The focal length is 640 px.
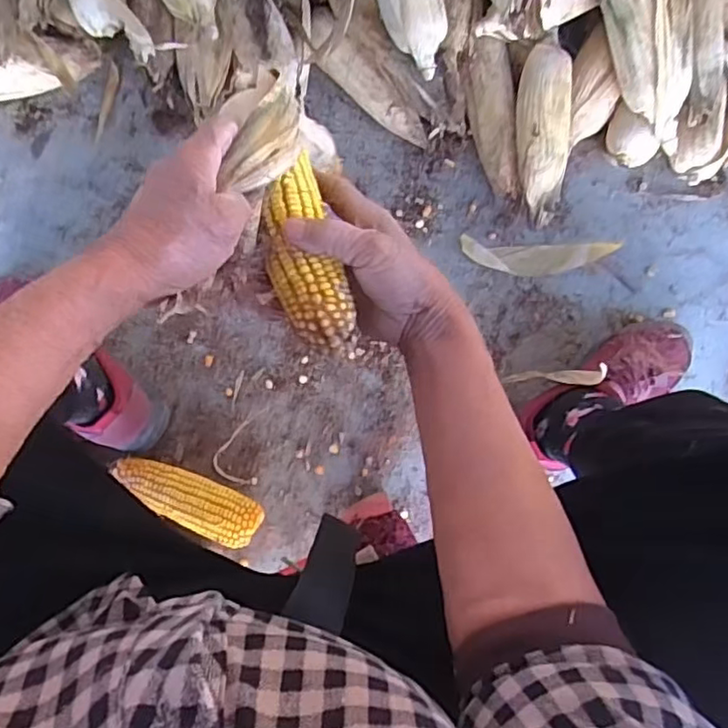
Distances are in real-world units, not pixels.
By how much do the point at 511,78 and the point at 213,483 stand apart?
565 mm

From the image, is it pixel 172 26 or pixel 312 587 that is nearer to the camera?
pixel 312 587

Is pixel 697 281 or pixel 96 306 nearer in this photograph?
pixel 96 306

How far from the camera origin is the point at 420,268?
1.321ft

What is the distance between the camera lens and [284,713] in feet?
0.695

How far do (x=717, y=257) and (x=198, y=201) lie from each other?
2.126 feet

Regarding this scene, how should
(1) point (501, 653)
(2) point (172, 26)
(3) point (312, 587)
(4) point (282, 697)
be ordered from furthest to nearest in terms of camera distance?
(2) point (172, 26), (3) point (312, 587), (1) point (501, 653), (4) point (282, 697)

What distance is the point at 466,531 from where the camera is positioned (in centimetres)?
34.4

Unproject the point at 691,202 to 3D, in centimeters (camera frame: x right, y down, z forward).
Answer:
(38.8, -19.1, 75.2)

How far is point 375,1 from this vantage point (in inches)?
25.66

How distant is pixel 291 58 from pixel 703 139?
1.512ft

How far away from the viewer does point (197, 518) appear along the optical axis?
2.242 ft

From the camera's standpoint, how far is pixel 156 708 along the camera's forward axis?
177 millimetres

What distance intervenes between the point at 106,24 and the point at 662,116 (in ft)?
2.016

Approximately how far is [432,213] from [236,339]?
276 mm

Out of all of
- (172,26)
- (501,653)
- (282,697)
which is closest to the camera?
(282,697)

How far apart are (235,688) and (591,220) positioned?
0.681 metres

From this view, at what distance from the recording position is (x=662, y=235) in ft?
2.461

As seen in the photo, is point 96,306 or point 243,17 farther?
point 243,17

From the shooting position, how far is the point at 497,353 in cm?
74.8

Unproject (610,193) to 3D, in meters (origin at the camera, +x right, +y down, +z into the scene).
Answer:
(0.293, -0.203, 0.756)

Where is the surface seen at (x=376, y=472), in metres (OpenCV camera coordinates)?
(0.015, 0.125, 0.728)

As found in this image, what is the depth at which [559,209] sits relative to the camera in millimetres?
750
